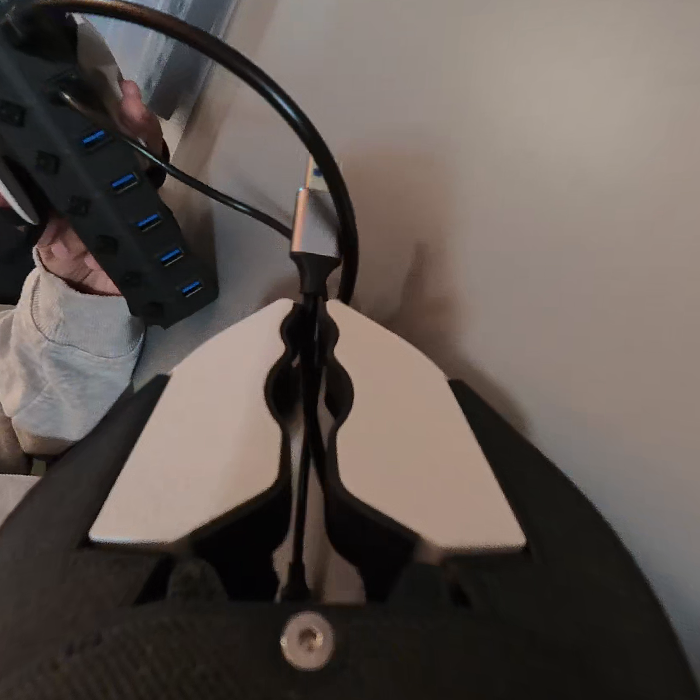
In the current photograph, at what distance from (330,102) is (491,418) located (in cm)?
17.9

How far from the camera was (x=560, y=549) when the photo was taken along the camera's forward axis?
2.72 inches

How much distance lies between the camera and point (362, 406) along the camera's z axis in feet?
0.296

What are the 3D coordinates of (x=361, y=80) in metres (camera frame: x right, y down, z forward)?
(0.004, -0.117, 0.190)

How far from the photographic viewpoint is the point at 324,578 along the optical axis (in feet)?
0.517

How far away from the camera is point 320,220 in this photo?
132mm

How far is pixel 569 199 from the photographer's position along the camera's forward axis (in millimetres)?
115

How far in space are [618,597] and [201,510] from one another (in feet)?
0.192

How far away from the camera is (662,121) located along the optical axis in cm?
10.3

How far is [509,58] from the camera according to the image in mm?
135

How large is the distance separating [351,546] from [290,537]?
0.107 m

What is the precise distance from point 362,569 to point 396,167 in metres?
0.136

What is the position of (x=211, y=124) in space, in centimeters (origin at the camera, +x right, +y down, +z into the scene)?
(-10.9, -17.5, 33.1)

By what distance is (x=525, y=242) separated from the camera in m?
0.122

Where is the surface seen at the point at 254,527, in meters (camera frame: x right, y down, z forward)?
(-0.016, 0.027, 0.070)

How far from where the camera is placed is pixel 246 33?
30.9 cm
